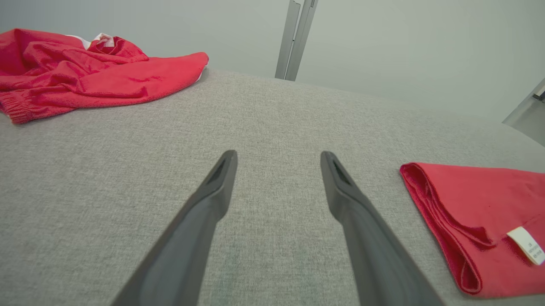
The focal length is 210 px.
camera to the surface at 417,67 distance pls
[inches] Tell me briefly.
The surface at 417,67 sits about 27.5 inches away.
The surface at 94,273 and the surface at 63,115: which is further from the camera? Tell me briefly.
The surface at 63,115, I'd say.
depth of the surface at 424,179
[inches] Tell me briefly.
8.6 inches from the camera.
How much further away from here is the surface at 351,140 than the surface at 153,184 in inches? Tell me briefly.
The surface at 351,140 sits 3.8 inches further back.
Work out how far the surface at 417,67 is from the surface at 424,179. [inches] Tell me briefly.
Looks like 26.1 inches.
Given 3 inches, is the surface at 320,242 nearer the camera than that? Answer yes or no.
No
